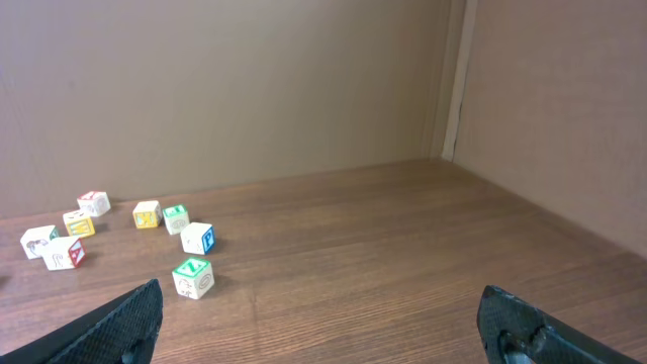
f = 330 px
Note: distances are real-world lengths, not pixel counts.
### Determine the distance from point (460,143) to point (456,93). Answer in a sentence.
The actual distance between point (460,143) and point (456,93) is close to 0.107 m.

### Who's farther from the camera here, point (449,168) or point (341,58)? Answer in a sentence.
Of the pair point (449,168) and point (341,58), the one farther out is point (449,168).

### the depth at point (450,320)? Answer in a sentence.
In this image, the depth of point (450,320) is roughly 0.330 m.

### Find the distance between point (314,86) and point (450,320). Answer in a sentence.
The segment joining point (314,86) and point (450,320) has a length of 0.447 m.

